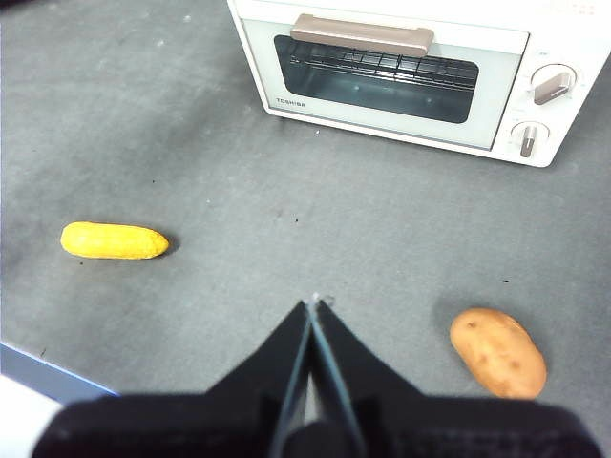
need distance the spot at (502, 387) to the spot at (167, 328)
[A] 17 cm
[B] 73 cm
[C] 35 cm
[D] 8 cm
C

Need the farther of the spot at (9, 93) and the spot at (167, 328) from the camera.
[A] the spot at (9, 93)
[B] the spot at (167, 328)
A

Which is nearer in depth, the spot at (598, 158) or the spot at (502, 387)?
[A] the spot at (598, 158)
[B] the spot at (502, 387)
B

What's the depth of the spot at (400, 312) in this frame?
[A] 47 cm
[B] 11 cm
[C] 94 cm
[D] 23 cm
A

For this image, determine the depth of the spot at (450, 338).
[A] 45 cm
[B] 97 cm
A

The spot at (451, 345) — depth?
[A] 63 cm
[B] 91 cm
[C] 44 cm
[D] 129 cm
C

